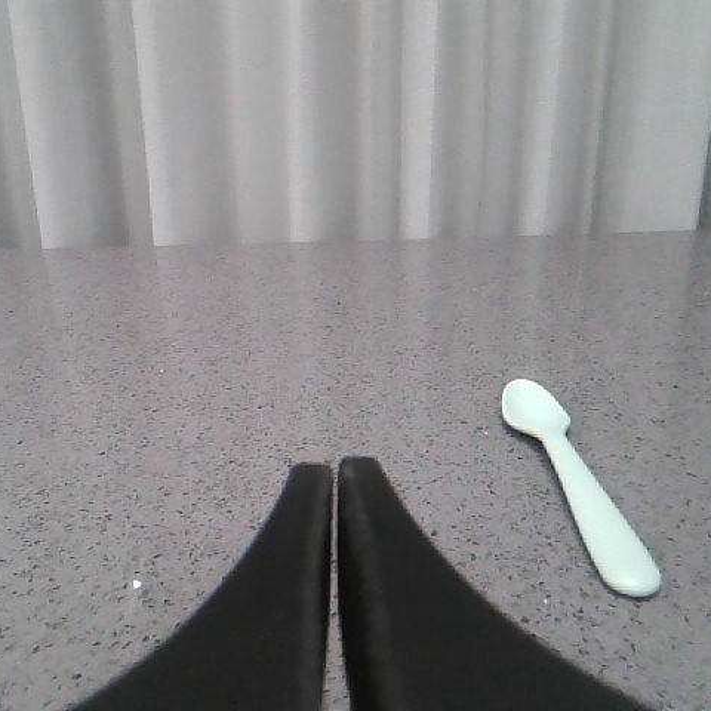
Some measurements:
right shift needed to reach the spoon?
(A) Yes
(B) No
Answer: A
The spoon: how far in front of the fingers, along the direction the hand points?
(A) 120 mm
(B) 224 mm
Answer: A
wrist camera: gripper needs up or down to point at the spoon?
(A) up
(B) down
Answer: B
